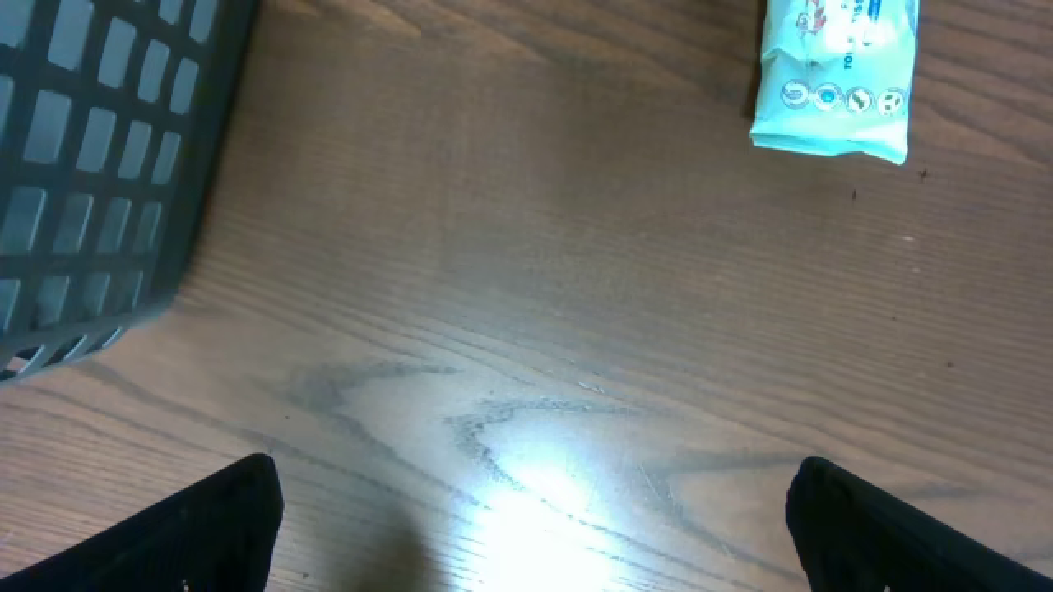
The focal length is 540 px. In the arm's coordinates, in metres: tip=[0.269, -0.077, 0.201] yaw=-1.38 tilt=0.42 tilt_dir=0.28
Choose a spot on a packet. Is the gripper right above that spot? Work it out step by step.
Packet: at (839, 50)
Where the gripper would land: (541, 342)
Error right in the image ≈ 0.144 m
Error up in the image ≈ 0.149 m
Image right, in the arm's axes = (cos(yaw), sin(yaw)) = (cos(-1.38), sin(-1.38)) = (0.190, -0.982)
Image up, in the arm's axes = (-sin(yaw), cos(yaw)) = (0.982, 0.190)
Move = error right × image right + error up × image up = 0.144 × (0.190, -0.982) + 0.149 × (0.982, 0.190) = (0.174, -0.113) m
Target = tip + move = (0.269, -0.077) + (0.174, -0.113) = (0.443, -0.190) m
Length of the move = √(0.174² + (-0.113)²) = 0.207 m
Lined up (within 0.02 m)? 0.207 ≥ 0.02, so no
